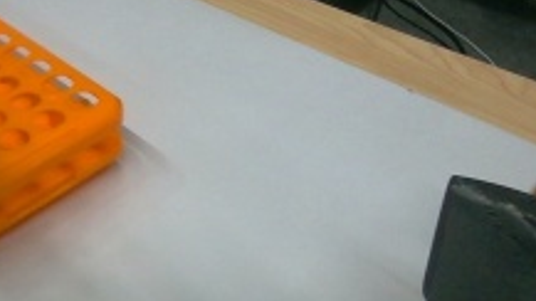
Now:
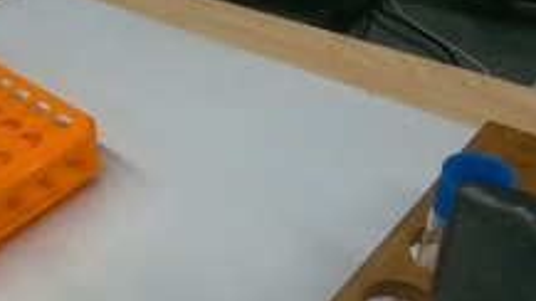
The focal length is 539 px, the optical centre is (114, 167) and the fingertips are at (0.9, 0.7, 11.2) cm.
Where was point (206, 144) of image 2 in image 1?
[234, 133]
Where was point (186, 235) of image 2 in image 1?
[212, 233]
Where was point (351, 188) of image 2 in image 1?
[390, 194]
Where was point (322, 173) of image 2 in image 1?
[359, 175]
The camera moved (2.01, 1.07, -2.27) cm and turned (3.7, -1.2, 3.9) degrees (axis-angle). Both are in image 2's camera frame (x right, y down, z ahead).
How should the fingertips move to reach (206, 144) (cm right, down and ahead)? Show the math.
Same point in image 1: (234, 133)
Lens distortion: small
With the camera's turn undone = (234, 133) rotated by (-3.7, 1.2, -3.9) degrees = (244, 159)
Parallax in x = 244 - 206 = 38 px
Pixels from centre = 244 - 114 = 130 px
Depth = (focal length * move right - pixels from centre * move ahead) / parallax = (539 * 2.01 - 130 * (-2.27)) / 38 = (1083.39 - (-295.1)) / 38 = 1378.49 / 38 = 36.3 cm
Right of the camera = (x - centre x) * depth / focal length = (206 - 114) * 36.3 / 539 = 6.2 cm
Down from the camera = (y - centre y) * depth / focal length = (144 - 167) * 36.3 / 539 = -1.5 cm
From the fingertips = (right, down, depth) - fingertips = (6.2, -1.5, 36.3) - (0.9, 0.7, 11.2) = (5.3, -2.2, 25.1) cm
Would closing now pinch that exact spot? no
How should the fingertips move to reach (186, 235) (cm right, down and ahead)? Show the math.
Same point in image 1: (212, 233)
Lens distortion: small
With the camera's turn undone = (212, 233) rotated by (-3.7, 1.2, -3.9) degrees = (230, 262)
Parallax in x = 230 - 186 = 44 px
Pixels from centre = 230 - 114 = 116 px
Depth = (focal length * move right - pixels from centre * move ahead) / parallax = (539 * 2.01 - 116 * (-2.27)) / 44 = (1083.39 - (-263.32)) / 44 = 1346.71 / 44 = 30.6 cm
Right of the camera = (x - centre x) * depth / focal length = (186 - 114) * 30.6 / 539 = 4.1 cm
Down from the camera = (y - centre y) * depth / focal length = (235 - 167) * 30.6 / 539 = 3.9 cm
From the fingertips = (right, down, depth) - fingertips = (4.1, 3.9, 30.6) - (0.9, 0.7, 11.2) = (3.2, 3.2, 19.4) cm
Would closing now pinch that exact spot? no
